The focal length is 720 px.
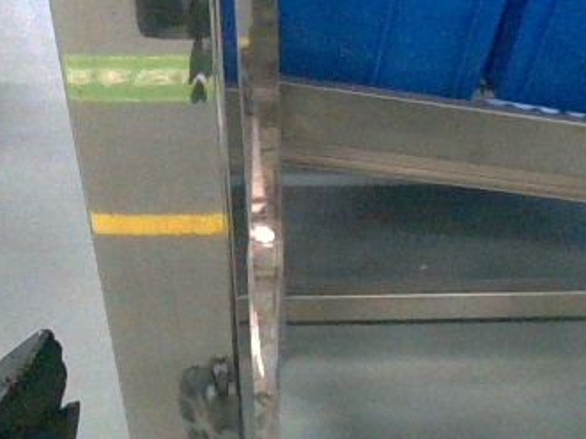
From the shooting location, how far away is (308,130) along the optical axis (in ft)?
2.812

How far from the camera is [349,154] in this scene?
2.876ft

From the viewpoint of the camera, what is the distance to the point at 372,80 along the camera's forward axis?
2.842 ft

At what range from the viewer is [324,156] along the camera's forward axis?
0.879m

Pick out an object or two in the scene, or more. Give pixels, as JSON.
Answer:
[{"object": "steel post", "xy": [163, 204]}]

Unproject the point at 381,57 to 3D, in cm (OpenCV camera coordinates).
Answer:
(10.6, -19.6, 85.0)

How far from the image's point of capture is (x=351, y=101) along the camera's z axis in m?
0.838

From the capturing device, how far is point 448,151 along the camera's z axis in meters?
0.875

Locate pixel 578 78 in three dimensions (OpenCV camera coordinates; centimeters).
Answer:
(35.6, -17.7, 87.7)

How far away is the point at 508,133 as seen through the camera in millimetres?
862

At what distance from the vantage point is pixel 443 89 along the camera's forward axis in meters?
0.876

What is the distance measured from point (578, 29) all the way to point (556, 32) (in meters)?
0.025
